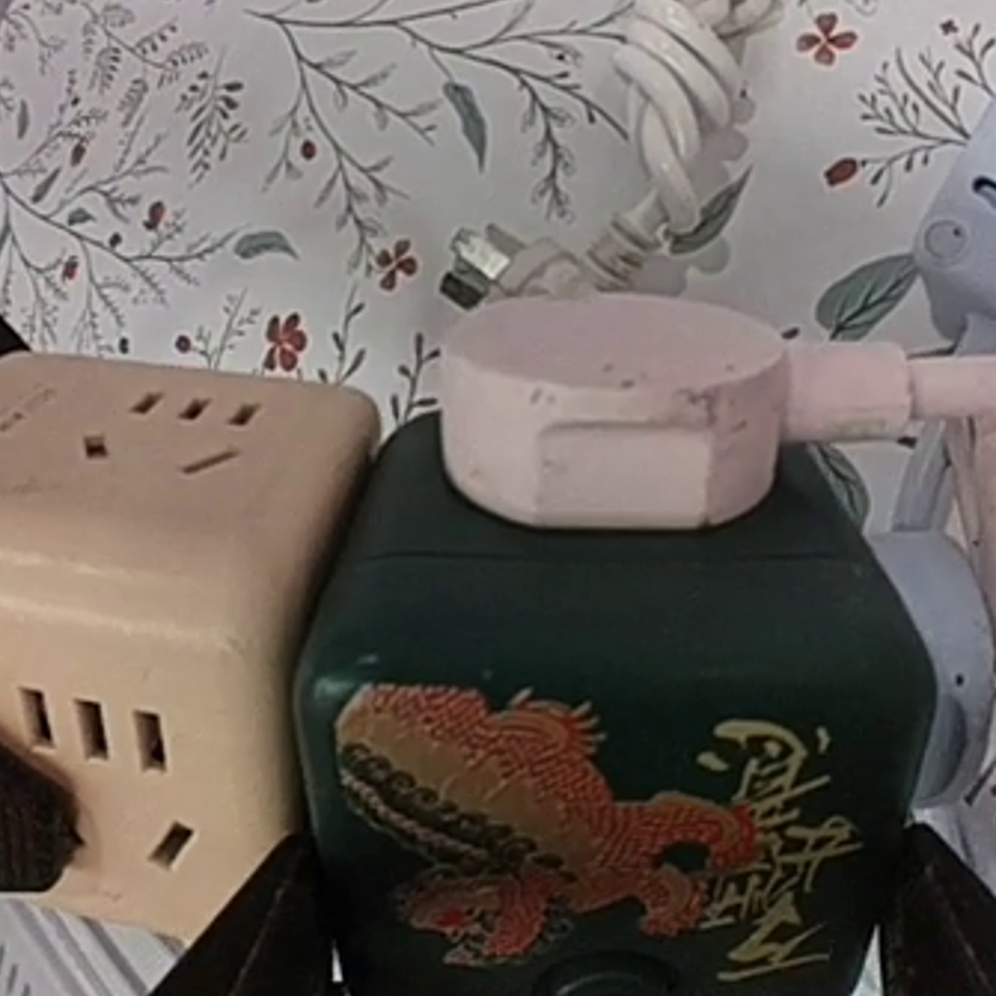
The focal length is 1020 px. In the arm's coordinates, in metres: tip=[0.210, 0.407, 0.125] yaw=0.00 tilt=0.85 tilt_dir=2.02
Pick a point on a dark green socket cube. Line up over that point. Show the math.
Dark green socket cube: pixel (608, 762)
Where the gripper would land: (608, 887)
Gap right in the image ≈ 0.009 m
Gap up in the image ≈ 0.015 m
Image right, in the arm's axes = (cos(yaw), sin(yaw)) = (cos(0.00), sin(0.00)) = (1.000, 0.000)
Image up, in the arm's axes = (-sin(yaw), cos(yaw)) = (0.000, 1.000)
Move = gap right × image right + gap up × image up = 0.009 × (1.000, 0.000) + 0.015 × (0.000, 1.000) = (0.009, 0.015) m
Goal = tip + move = (0.210, 0.407) + (0.009, 0.015) = (0.219, 0.422) m
Length of the move = √(0.009² + 0.015²) = 0.017 m
Lined up to begin with (within 0.02 m)? 0.017 < 0.02, so yes
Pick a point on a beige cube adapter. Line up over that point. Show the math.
Beige cube adapter: pixel (87, 539)
Where the gripper would land: (608, 887)
Gap right in the image ≈ -0.035 m
Gap up in the image ≈ 0.034 m
Image right, in the arm's axes = (cos(yaw), sin(yaw)) = (cos(0.00), sin(0.00)) = (1.000, 0.000)
Image up, in the arm's axes = (-sin(yaw), cos(yaw)) = (0.000, 1.000)
Move = gap right × image right + gap up × image up = -0.035 × (1.000, 0.000) + 0.034 × (0.000, 1.000) = (-0.035, 0.034) m
Goal = tip + move = (0.210, 0.407) + (-0.035, 0.034) = (0.175, 0.441) m
Length of the move = √((-0.035)² + 0.034²) = 0.049 m
Lined up to begin with (within 0.02 m)? 0.049 ≥ 0.02, so no
